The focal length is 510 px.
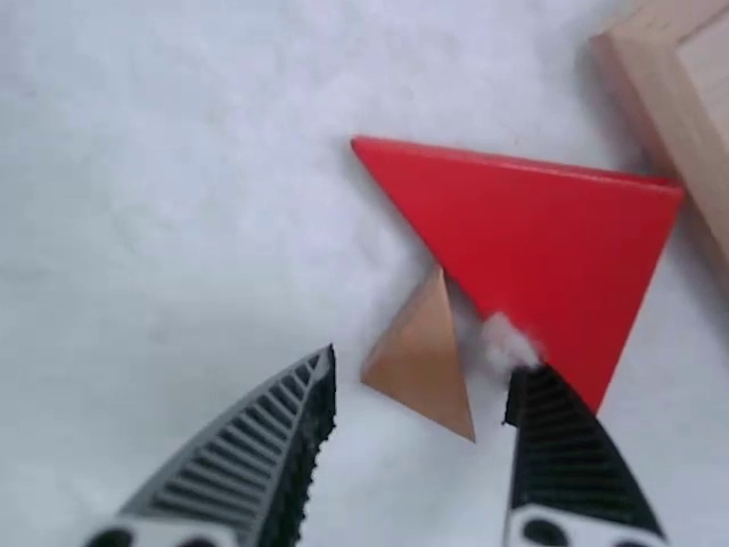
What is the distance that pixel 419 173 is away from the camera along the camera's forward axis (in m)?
0.105

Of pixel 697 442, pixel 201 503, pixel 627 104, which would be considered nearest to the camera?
pixel 201 503

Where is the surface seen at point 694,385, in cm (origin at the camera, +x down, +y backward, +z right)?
(2.8, -12.9, 8.3)

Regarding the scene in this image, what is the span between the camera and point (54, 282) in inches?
4.83

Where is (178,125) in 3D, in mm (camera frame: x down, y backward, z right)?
(-32, -110, -40)

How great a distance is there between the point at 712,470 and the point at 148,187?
0.525 ft

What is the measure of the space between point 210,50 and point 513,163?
6.5 cm

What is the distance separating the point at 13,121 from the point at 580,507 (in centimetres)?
13.2

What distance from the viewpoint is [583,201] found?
0.348ft

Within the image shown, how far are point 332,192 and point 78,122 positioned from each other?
5.6 cm

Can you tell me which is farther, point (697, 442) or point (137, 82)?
point (697, 442)

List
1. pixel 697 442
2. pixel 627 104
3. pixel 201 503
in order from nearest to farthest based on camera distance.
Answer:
1. pixel 201 503
2. pixel 627 104
3. pixel 697 442

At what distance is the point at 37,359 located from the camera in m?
0.130

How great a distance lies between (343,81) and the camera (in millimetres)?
106

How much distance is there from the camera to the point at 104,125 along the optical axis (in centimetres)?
11.0

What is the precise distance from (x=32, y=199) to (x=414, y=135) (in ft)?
0.283

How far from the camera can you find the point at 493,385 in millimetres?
130

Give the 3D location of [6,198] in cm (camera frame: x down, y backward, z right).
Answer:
(-1.7, -11.6, -8.1)

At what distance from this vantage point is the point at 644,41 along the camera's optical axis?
10.2cm

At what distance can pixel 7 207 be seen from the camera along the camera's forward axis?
117 mm

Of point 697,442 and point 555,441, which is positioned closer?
point 555,441

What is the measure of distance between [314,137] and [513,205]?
4.4cm

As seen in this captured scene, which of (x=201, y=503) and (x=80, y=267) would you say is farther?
(x=80, y=267)
